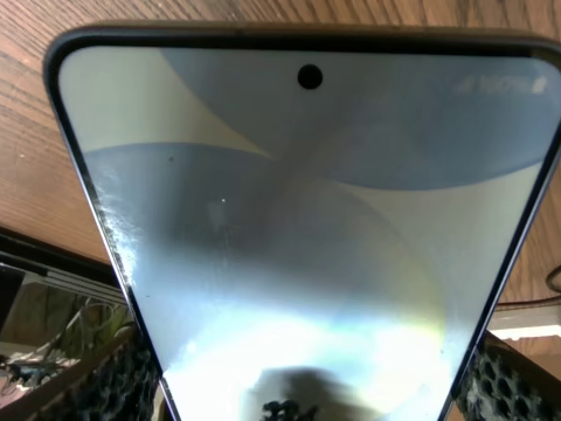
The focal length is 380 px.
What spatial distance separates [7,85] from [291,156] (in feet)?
0.604

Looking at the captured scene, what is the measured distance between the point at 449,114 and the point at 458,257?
2.8 cm

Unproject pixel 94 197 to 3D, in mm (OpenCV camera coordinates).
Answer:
(-33, -2, 71)

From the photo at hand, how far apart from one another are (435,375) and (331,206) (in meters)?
0.051

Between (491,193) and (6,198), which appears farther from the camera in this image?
(6,198)

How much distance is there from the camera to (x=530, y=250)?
0.974 feet

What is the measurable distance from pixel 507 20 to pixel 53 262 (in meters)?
0.389

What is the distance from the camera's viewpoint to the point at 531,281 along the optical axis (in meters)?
0.359

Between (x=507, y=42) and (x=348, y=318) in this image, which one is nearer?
(x=507, y=42)

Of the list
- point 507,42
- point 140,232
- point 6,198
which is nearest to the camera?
point 507,42

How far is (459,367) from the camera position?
82 mm

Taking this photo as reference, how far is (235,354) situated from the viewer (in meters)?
0.088

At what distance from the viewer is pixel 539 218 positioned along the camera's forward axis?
0.820 feet

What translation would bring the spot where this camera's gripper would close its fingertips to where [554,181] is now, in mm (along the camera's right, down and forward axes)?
(156, -51, 117)

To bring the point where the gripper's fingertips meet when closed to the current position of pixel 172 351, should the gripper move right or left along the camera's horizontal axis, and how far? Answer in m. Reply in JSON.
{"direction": "left", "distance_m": 0.033}

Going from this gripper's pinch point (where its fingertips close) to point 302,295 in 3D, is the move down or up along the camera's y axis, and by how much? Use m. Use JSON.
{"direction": "up", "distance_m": 0.017}

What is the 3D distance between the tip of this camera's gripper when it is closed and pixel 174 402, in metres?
0.040

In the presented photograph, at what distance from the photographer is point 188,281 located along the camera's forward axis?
0.078 m

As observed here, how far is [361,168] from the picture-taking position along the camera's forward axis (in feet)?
0.202

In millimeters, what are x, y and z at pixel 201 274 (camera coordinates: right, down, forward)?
(-15, 13, 77)

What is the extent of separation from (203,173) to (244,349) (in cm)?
4.3

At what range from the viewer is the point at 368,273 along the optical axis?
0.072 meters

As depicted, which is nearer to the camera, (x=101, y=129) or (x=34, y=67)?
(x=101, y=129)

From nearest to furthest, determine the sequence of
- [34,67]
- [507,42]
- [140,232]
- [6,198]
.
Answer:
[507,42], [140,232], [34,67], [6,198]

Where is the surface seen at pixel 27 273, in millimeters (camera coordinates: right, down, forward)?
(-225, 56, 360)

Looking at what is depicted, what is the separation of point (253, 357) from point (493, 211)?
2.38 inches

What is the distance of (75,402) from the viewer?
2.55 inches
